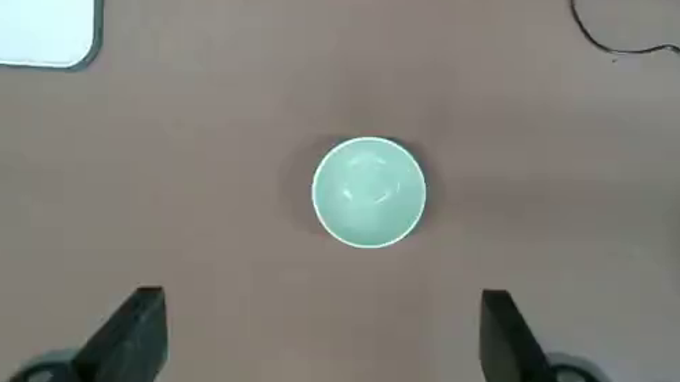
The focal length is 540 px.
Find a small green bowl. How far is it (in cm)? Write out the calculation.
Pixel: (369, 191)
Edges: (311, 193), (426, 193)
Size in the image = 426 - 311 = 115 px
Actual size ≈ 12.8 cm
Depth = focal length × actual size / size in the image = 540 × 12.8 / 115 = 60.1 cm
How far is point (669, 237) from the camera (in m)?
0.62
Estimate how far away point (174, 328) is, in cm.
64.7
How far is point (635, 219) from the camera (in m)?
0.62
